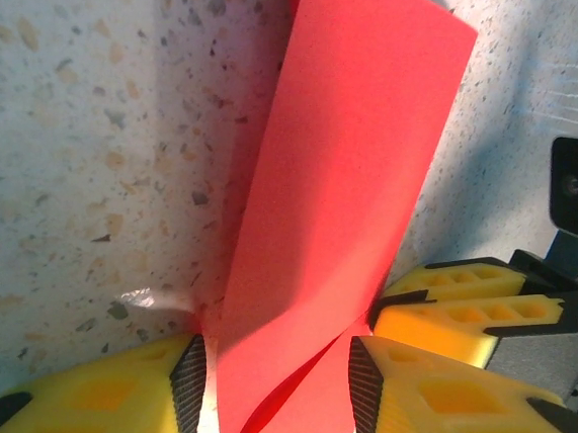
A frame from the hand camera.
**Question:** Right or left: which way to slide the gripper toward the layered red paper at pixel <376, 60>?
**Answer:** right

**Question:** Report the distance the layered red paper at pixel <376, 60> lies ahead of the fingertips along the gripper's heading. In cm, please. Number only.
**Answer:** 4.9

**Question:** What up/down adjustment of the end effector, in its own frame, centers it on the layered red paper at pixel <376, 60>? In cm, please.
**Answer:** up by 6.0

